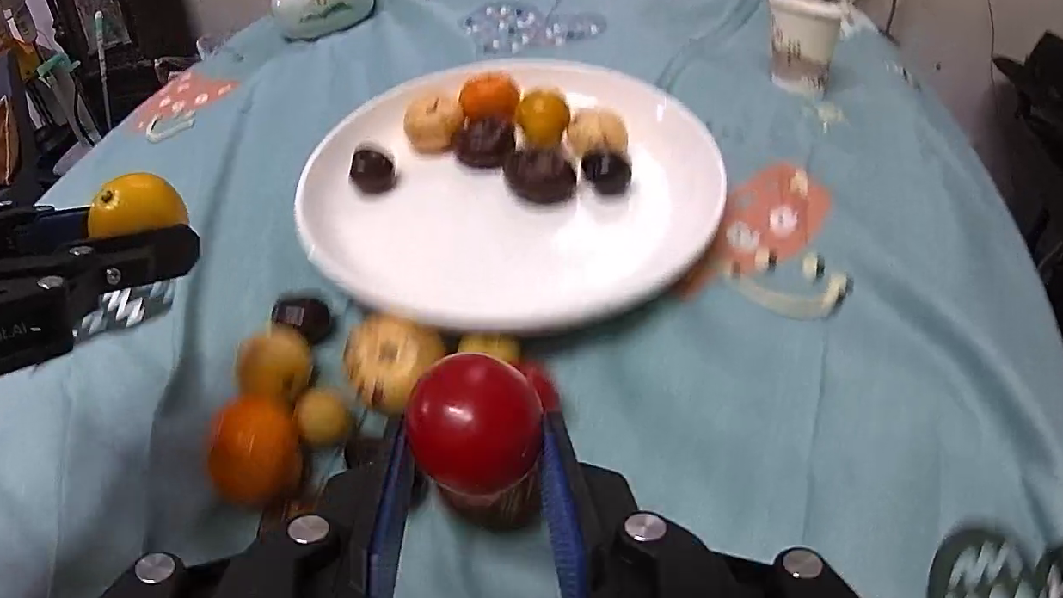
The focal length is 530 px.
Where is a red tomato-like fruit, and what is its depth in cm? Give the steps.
Pixel: (474, 417)
Edges: (443, 486), (505, 363)
Apparent size = √((505 − 443)² + (486 − 363)²) = 138 px
Actual size ≈ 3.0 cm
Distance from the camera = focal length × actual size ÷ apparent size = 530 × 3.0 ÷ 138 = 11.5 cm
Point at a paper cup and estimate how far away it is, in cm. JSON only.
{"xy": [803, 21], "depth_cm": 33.6}
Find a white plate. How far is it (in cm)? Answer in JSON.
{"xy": [445, 250], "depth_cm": 29.5}
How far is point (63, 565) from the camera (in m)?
0.180
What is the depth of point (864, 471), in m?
0.175
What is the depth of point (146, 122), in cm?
49.7
